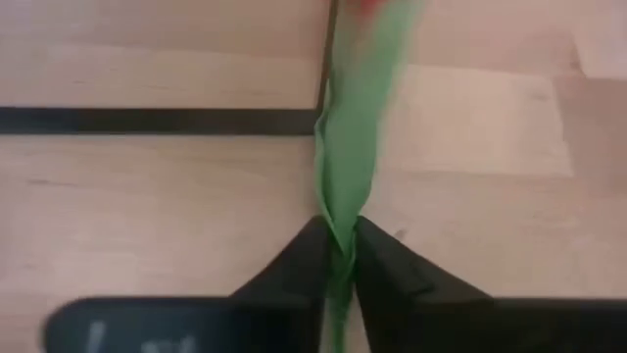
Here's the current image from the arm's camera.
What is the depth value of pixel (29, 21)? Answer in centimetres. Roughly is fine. about 12 centimetres
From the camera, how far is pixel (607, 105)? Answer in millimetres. about 121 millimetres
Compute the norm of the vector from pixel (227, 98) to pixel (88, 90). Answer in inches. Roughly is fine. about 2 inches
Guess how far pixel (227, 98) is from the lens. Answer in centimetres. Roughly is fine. about 11 centimetres
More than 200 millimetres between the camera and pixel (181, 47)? nope
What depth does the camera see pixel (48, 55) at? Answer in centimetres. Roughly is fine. about 11 centimetres
